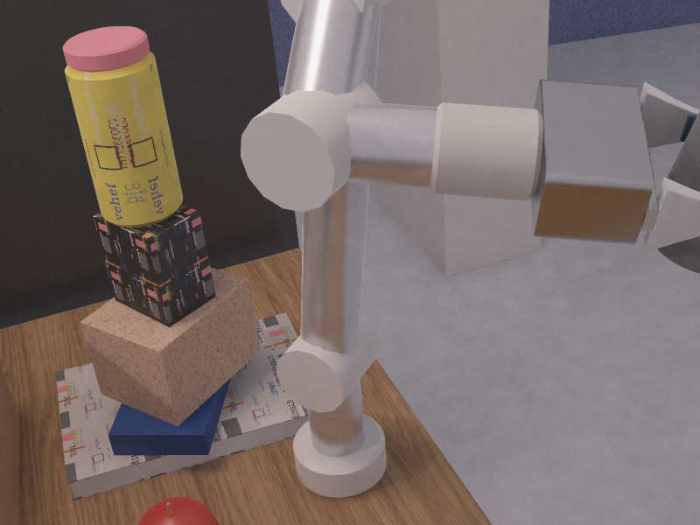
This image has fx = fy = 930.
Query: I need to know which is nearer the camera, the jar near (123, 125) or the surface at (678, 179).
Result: The surface at (678, 179).
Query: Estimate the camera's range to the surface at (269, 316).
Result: ~1.048 metres.
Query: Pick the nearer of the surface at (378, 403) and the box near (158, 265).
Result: The box near (158, 265).
